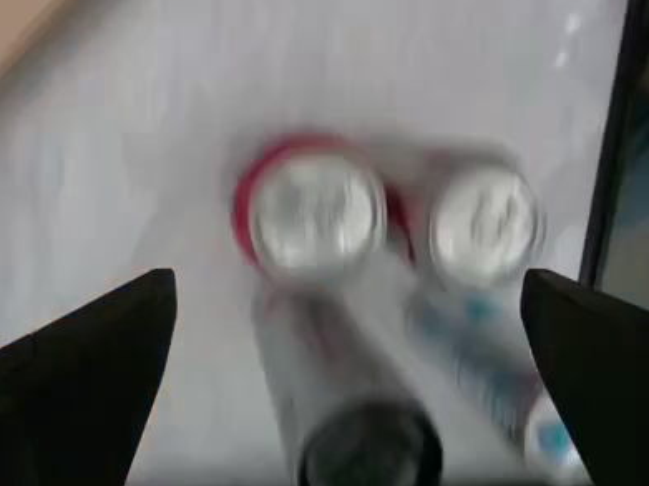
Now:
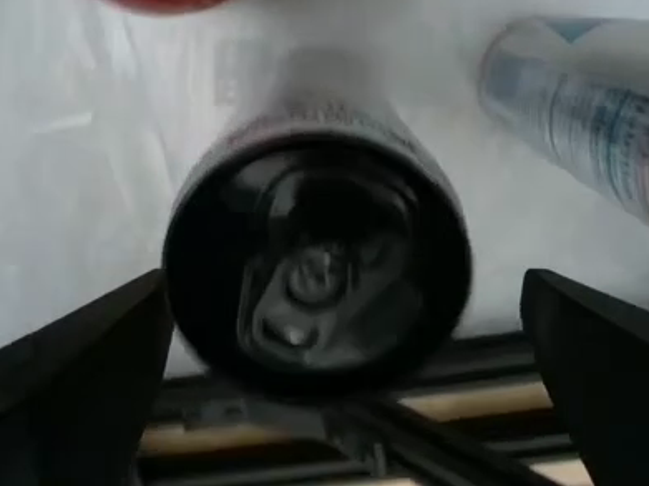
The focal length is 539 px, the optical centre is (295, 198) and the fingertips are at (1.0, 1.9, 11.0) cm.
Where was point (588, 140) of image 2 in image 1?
[483, 387]
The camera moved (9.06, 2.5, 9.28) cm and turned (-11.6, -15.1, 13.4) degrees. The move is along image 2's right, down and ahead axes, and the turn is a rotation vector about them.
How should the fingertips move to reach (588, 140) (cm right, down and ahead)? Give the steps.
Same point in image 1: (483, 387)
Lens distortion: small
Without the rotation = (483, 387) rotated by (11.6, 15.1, -13.4) degrees = (681, 220)
Disparity in x = 681 - 588 = 93 px
Pixels from centre = 681 - 295 = 386 px
Depth = (focal length * move right - pixels from centre * move ahead) / disparity = (539 * 9.06 - 386 * 9.28) / 93 = (4883.34 - 3582.08) / 93 = 1301.26 / 93 = 14.0 cm
Right of the camera = (x - centre x) * depth / focal length = (588 - 295) * 14.0 / 539 = 7.6 cm
Down from the camera = (y - centre y) * depth / focal length = (140 - 198) * 14.0 / 539 = -1.5 cm
From the fingertips = (right, down, depth) - fingertips = (7.6, -1.5, 14.0) - (1.0, 1.9, 11.0) = (6.6, -3.4, 3.0) cm
Between the fingers? no
